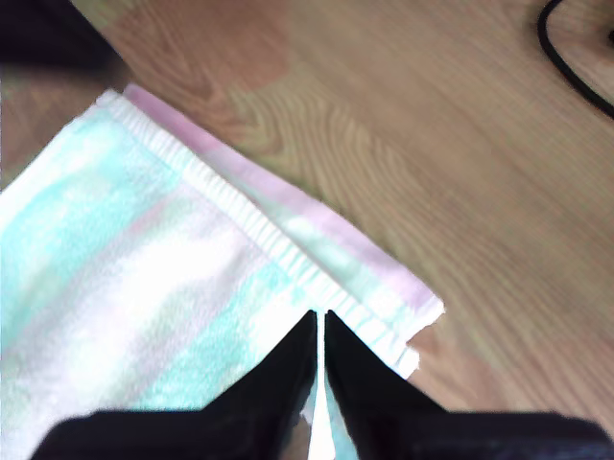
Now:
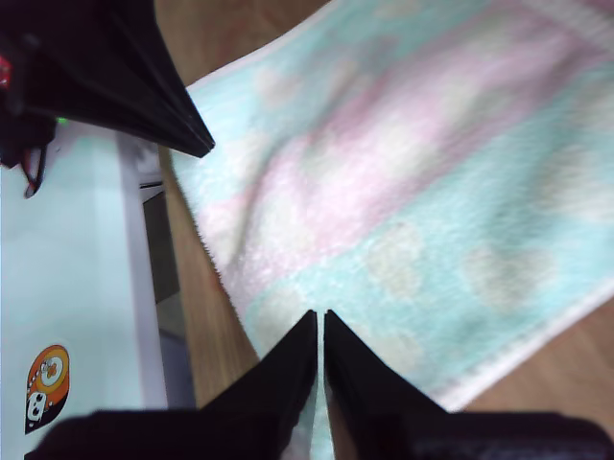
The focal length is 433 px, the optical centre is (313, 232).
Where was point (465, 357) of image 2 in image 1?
out of view
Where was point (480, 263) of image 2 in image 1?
out of view
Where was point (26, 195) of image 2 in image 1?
out of view
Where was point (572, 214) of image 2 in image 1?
hidden
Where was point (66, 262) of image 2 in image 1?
out of view
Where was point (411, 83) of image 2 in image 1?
[103, 285]
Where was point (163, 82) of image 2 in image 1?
moved
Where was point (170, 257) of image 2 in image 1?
out of view
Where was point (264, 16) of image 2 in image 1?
out of view
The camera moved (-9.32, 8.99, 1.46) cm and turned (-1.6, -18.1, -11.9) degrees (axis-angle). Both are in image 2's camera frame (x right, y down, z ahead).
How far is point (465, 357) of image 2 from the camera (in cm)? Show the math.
Same point in image 1: out of view, so can't triangulate
Estimated depth ≈ 17.8 cm
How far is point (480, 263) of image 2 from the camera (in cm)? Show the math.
Same point in image 1: out of view, so can't triangulate
Estimated depth ≈ 19.0 cm
